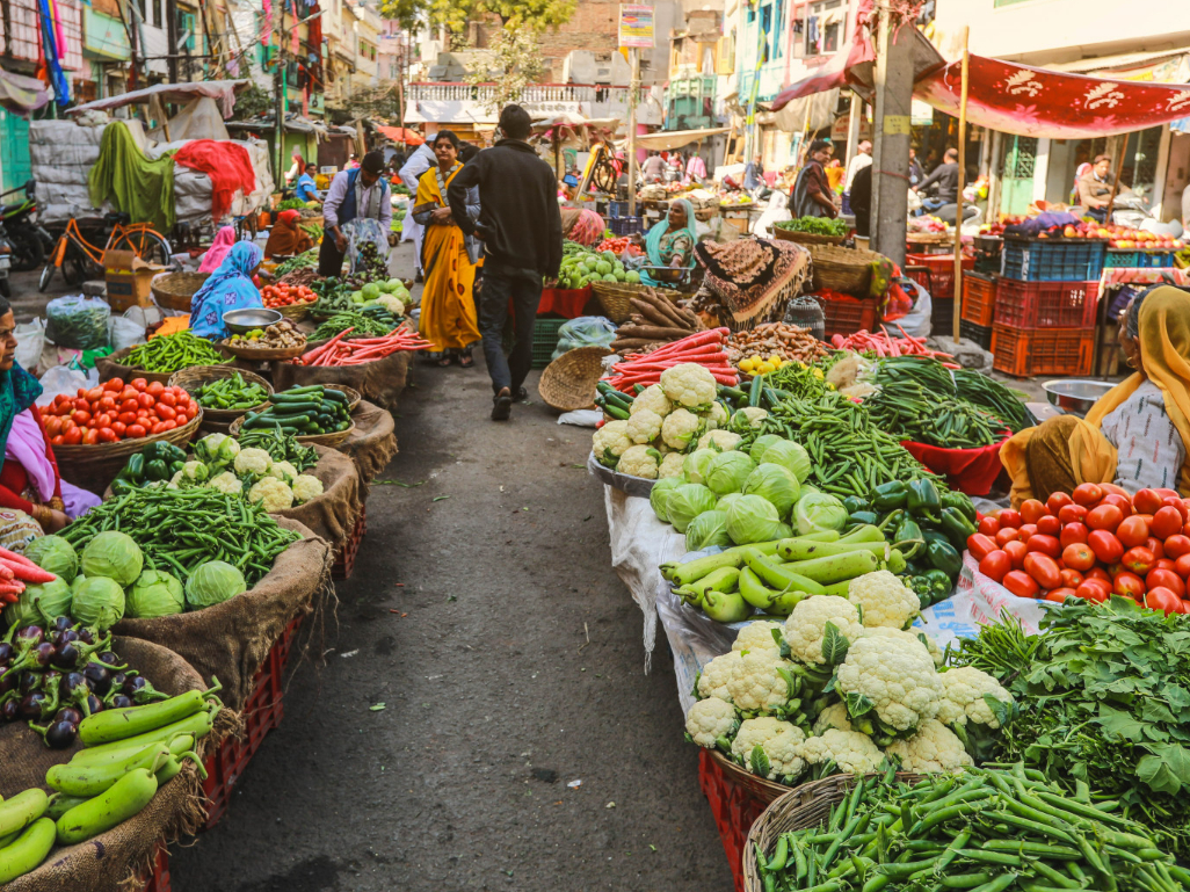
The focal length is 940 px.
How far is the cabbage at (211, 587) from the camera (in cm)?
304.1
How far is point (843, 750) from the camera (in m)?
2.34
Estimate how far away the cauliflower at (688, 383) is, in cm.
471.5
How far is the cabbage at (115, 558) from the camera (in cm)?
304.3
